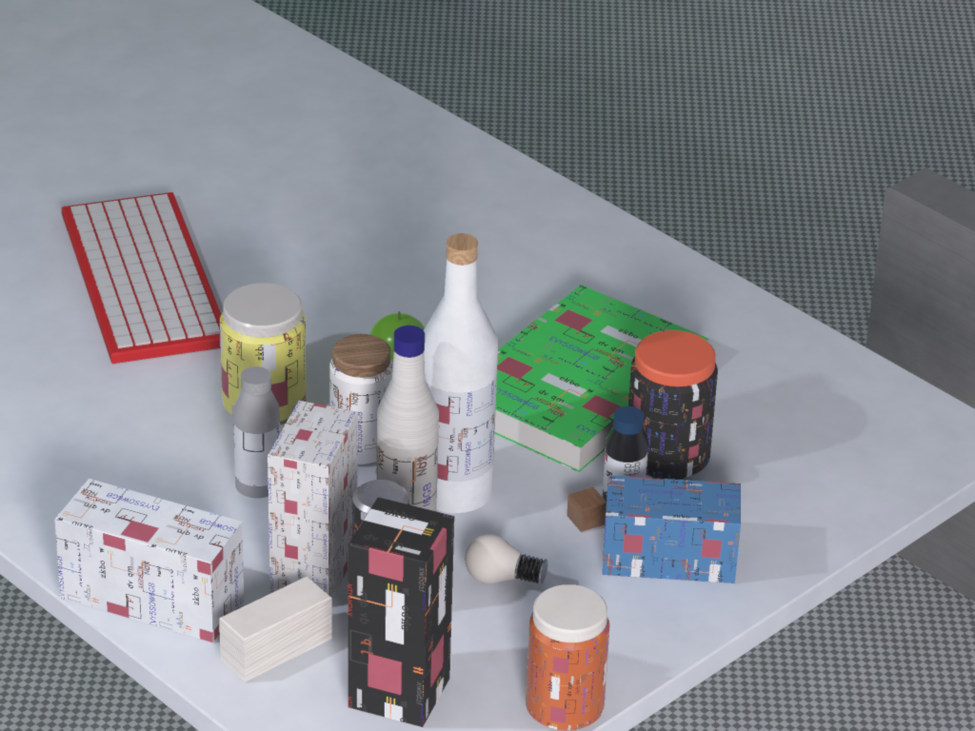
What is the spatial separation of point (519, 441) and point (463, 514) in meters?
0.133

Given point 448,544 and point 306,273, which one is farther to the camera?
point 306,273

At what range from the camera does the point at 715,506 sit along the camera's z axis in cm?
294.1

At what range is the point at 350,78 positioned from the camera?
373.2 centimetres

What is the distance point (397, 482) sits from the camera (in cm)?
296.0

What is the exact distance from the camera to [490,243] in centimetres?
344.2

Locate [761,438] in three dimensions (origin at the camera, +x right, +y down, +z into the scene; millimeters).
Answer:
(285, 76, 3158)

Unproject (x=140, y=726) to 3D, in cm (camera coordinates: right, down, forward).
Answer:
(-47.3, 49.2, 412.9)

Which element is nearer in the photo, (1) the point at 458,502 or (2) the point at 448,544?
(2) the point at 448,544

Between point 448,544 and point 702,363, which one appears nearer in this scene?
point 448,544

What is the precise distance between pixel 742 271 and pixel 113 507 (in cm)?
235.3

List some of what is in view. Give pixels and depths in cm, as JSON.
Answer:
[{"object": "bulb", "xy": [502, 562], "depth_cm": 292.5}, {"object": "jar", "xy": [361, 385], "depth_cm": 303.5}]

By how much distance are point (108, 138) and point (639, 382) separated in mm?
873

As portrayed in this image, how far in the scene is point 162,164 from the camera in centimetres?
355.9

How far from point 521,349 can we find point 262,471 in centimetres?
34.4

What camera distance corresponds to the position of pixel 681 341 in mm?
3065

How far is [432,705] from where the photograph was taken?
2.800 meters

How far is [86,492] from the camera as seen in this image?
2.892 meters
